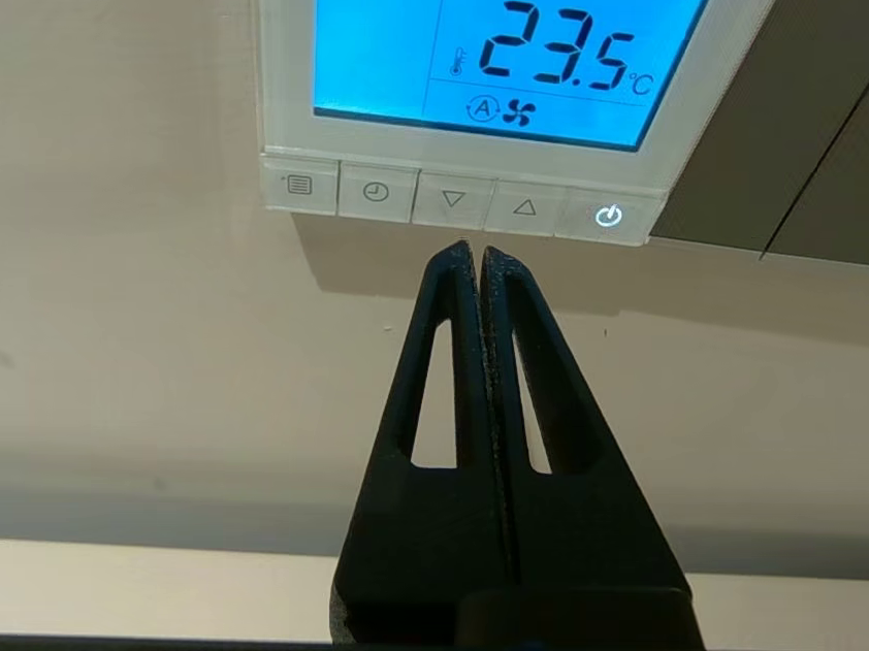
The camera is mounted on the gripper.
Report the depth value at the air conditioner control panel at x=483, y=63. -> 12.3cm
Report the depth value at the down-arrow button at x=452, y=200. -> 14.5cm
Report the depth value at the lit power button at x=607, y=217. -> 14.8cm
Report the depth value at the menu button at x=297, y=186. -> 14.2cm
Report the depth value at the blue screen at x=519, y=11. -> 11.6cm
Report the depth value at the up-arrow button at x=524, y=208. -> 14.7cm
